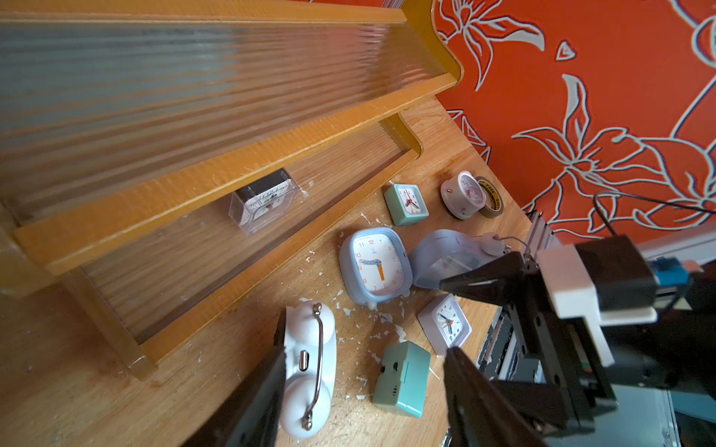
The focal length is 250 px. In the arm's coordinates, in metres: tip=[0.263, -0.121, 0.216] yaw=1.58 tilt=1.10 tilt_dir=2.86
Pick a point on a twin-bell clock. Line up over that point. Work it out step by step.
Twin-bell clock: pixel (310, 367)
Spot straight below the gripper: (261, 373)
Gap right in the picture ≈ 0.019 m
Gap up in the picture ≈ 0.002 m
Picture right, in the arm's axes = (cos(yaw), sin(yaw)) = (cos(1.58), sin(1.58)) = (-0.009, 1.000)
Picture up, in the arm's axes = (-sin(yaw), cos(yaw)) = (-1.000, -0.009)
Move = gap right × picture right + gap up × picture up = 0.019 × (-0.009, 1.000) + 0.002 × (-1.000, -0.009) = (-0.002, 0.019) m
Target = tip + move = (0.263, -0.121) + (-0.002, 0.019) = (0.261, -0.102) m
Distance to move = √((-0.002)² + 0.019²) = 0.019 m
Lined up to begin with (within 0.02 m)? 0.019 < 0.02, so yes
